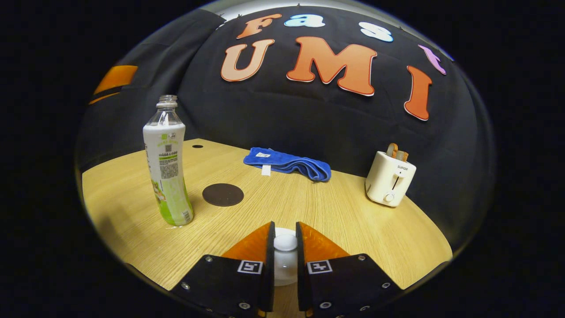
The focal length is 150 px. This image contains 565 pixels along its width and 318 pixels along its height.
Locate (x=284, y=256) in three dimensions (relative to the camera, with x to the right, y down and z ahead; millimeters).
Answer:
(1, 86, 90)

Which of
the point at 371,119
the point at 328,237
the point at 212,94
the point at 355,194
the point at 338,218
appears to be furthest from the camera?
the point at 212,94

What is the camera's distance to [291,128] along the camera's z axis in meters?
0.54

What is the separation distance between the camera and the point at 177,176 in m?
0.14

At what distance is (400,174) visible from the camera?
11.11 inches

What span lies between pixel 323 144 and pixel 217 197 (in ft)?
1.40

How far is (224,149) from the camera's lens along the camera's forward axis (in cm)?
57.8

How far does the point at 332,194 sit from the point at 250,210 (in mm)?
229

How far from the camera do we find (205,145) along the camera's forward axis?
22.96 inches

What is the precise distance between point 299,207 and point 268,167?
0.702 feet

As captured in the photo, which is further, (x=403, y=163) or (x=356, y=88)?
(x=356, y=88)

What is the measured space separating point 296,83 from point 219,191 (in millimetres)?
499

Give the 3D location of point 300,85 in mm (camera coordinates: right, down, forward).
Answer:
(65, -342, 465)

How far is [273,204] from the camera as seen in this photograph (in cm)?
28.3

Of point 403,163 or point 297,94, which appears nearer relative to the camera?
point 403,163

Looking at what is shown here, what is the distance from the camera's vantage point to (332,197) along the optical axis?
1.154 feet

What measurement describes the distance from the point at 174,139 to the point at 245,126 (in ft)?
1.59

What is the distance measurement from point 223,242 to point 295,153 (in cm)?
46.9

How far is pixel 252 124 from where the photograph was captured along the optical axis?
568mm

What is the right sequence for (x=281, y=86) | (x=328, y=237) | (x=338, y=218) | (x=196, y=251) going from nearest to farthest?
(x=196, y=251) < (x=328, y=237) < (x=338, y=218) < (x=281, y=86)

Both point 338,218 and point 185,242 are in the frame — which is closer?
point 185,242

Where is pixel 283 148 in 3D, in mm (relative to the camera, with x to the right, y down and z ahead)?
(-1, -66, 578)

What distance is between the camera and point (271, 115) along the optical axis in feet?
1.76
